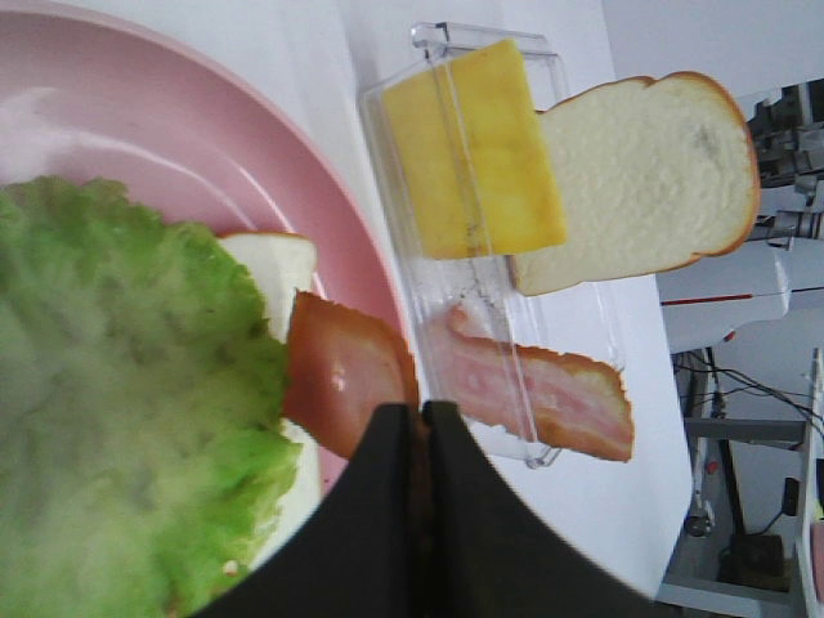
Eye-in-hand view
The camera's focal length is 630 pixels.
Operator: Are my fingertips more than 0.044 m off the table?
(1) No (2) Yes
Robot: (2)
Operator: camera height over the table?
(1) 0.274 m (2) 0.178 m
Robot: (2)
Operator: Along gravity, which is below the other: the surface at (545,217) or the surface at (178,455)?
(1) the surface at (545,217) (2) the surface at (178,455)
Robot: (2)
